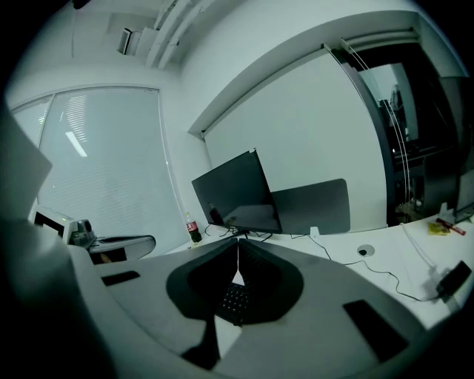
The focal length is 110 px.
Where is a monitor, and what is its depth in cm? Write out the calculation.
Location: (234, 196)
Edges: (223, 163), (245, 229)
Apparent size = sqrt((245 - 223)^2 + (229 - 163)^2) = 70 px
True size ≈ 36.6 cm
Distance from the camera = focal length * true size / apparent size = 110 * 36.6 / 70 = 57.5 cm
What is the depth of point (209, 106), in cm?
82.2
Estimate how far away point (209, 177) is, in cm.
64.7
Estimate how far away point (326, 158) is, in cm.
50.7
